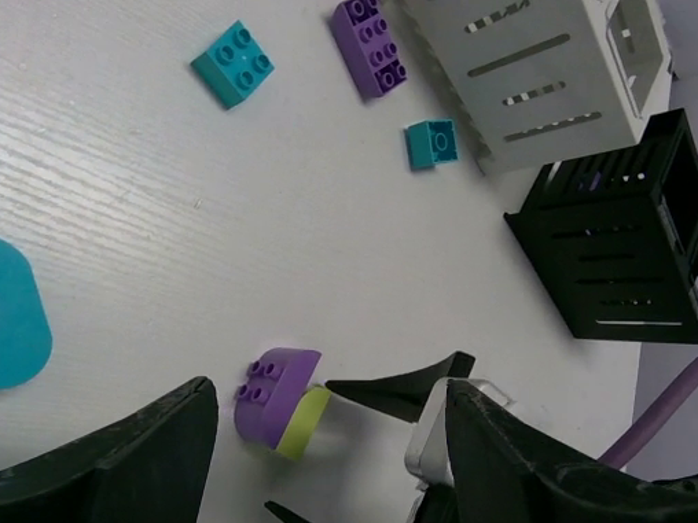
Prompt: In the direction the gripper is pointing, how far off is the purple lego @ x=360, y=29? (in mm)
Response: 296 millimetres

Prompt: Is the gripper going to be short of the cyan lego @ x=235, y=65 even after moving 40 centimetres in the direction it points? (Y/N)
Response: N

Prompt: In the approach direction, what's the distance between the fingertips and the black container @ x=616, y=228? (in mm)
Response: 273 millimetres

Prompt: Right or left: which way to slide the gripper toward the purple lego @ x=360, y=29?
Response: right

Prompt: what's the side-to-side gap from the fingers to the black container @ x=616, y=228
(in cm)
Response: right 22.9 centimetres

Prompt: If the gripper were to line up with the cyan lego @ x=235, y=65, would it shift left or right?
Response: left

